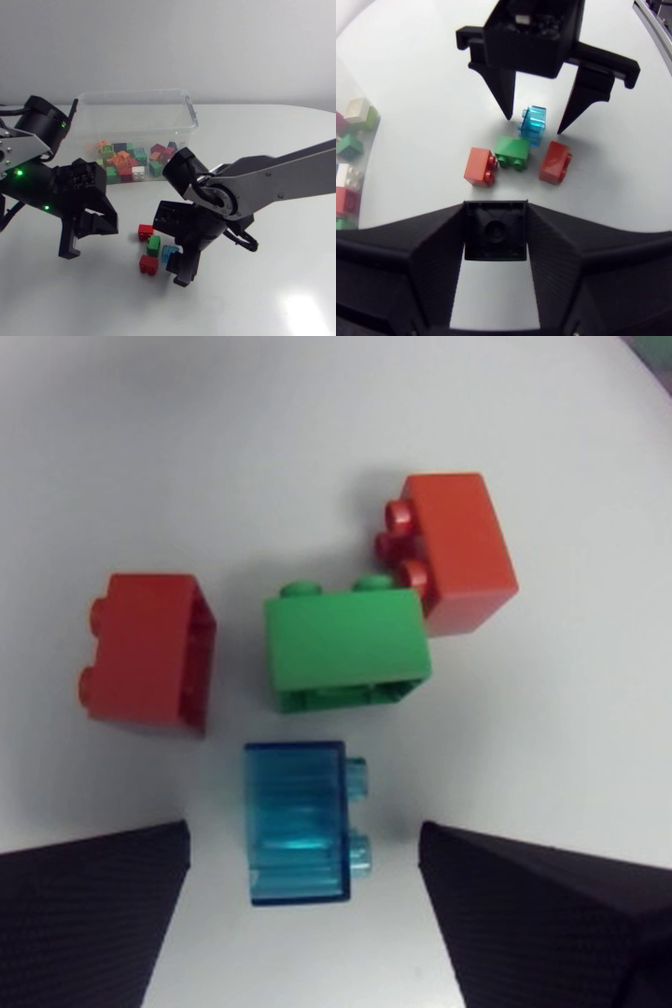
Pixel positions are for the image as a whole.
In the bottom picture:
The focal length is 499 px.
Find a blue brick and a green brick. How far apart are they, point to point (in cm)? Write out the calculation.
Blue brick: at (296, 822), depth ≈ 9.3 cm
Green brick: at (347, 650), depth ≈ 9.6 cm
Gap in the image plane ≈ 3.4 cm
Depth gap = 9.6 − 9.3 = 0.3 cm
Straight-line distance = √(gap in the image plane² + depth gap²) = √(3.4² + 0.3²) = 3.4 cm
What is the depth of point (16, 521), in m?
0.132
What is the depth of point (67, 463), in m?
0.136
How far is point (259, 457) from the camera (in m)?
0.137
